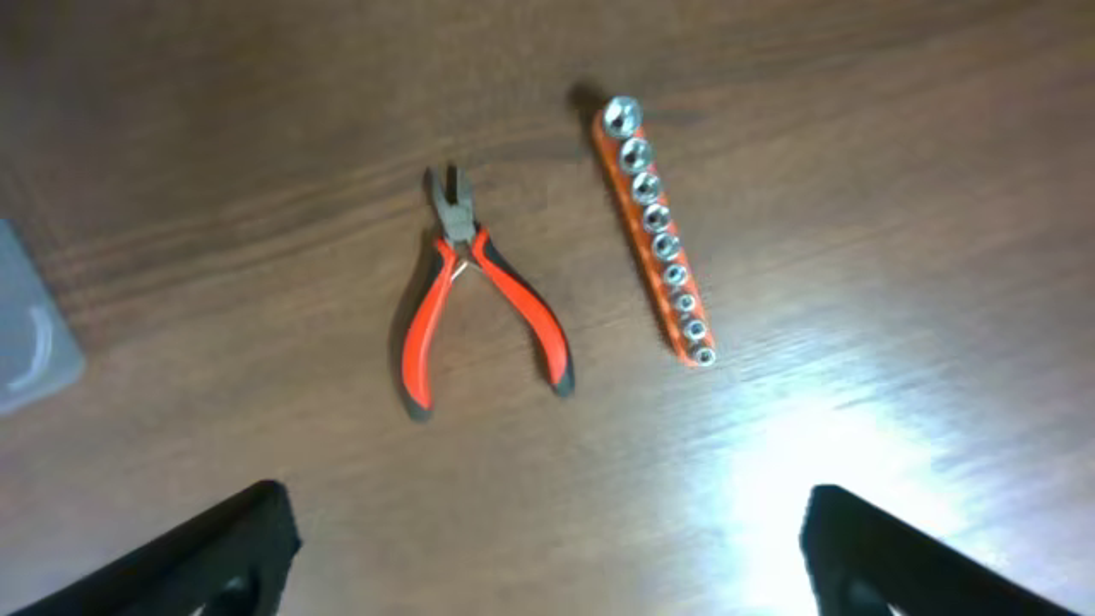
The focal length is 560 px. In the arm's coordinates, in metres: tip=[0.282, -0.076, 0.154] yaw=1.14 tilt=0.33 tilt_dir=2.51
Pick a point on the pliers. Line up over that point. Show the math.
Pliers: pixel (466, 233)
Going straight down, the gripper lands at: (519, 345)
Offset right in the image ~ -0.023 m
Offset up in the image ~ 0.051 m
Image right, in the arm's axes = (cos(yaw), sin(yaw)) = (cos(1.14), sin(1.14)) = (0.418, 0.909)
Image up, in the arm's axes = (-sin(yaw), cos(yaw)) = (-0.909, 0.418)
Move = offset right * image right + offset up * image up = -0.023 * (0.418, 0.909) + 0.051 * (-0.909, 0.418) = (-0.056, 0.000) m
New position = tip + move = (0.282, -0.076) + (-0.056, 0.000) = (0.226, -0.076) m
Distance to move = sqrt((-0.056)**2 + 0.000**2) = 0.056 m
Lined up before moving (within 0.02 m)? 0.056 >= 0.02, so no
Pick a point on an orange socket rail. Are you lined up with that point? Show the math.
Orange socket rail: pixel (693, 349)
Going straight down, the gripper lands at: (519, 345)
Offset right in the image ~ 0.077 m
Offset up in the image ~ 0.000 m
Image right, in the arm's axes = (cos(yaw), sin(yaw)) = (cos(1.14), sin(1.14)) = (0.418, 0.909)
Image up, in the arm's axes = (-sin(yaw), cos(yaw)) = (-0.909, 0.418)
Move = offset right * image right + offset up * image up = 0.077 * (0.418, 0.909) + 0.000 * (-0.909, 0.418) = (0.032, 0.070) m
New position = tip + move = (0.282, -0.076) + (0.032, 0.070) = (0.314, -0.006) m
Distance to move = sqrt(0.032**2 + 0.070**2) = 0.077 m
Lined up (within 0.02 m)? 0.077 >= 0.02, so no
